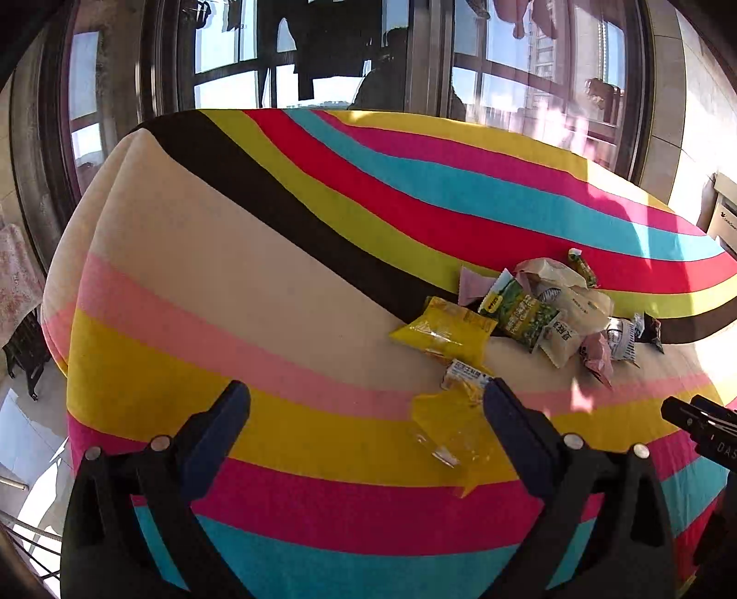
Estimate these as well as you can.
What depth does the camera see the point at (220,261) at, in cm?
12.3 centimetres
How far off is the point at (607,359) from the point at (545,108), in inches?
25.5 inches
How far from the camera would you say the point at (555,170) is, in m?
0.308 metres
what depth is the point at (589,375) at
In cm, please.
19.6 centimetres
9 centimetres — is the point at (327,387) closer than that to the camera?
no
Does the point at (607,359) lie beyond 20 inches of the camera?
no
